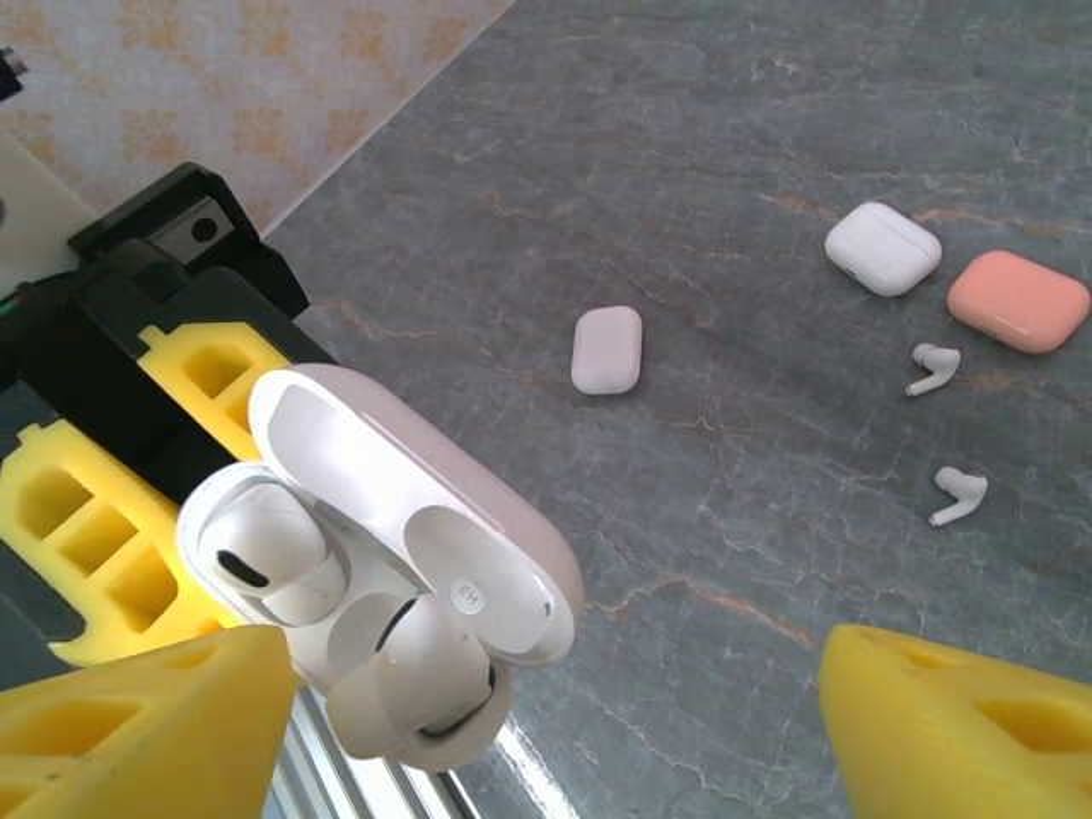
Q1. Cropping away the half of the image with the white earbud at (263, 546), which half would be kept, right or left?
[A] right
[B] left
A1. [A] right

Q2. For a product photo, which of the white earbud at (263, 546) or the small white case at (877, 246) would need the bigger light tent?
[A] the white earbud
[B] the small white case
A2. [B] the small white case

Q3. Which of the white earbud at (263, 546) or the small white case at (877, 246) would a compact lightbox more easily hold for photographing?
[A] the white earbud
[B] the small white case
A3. [A] the white earbud

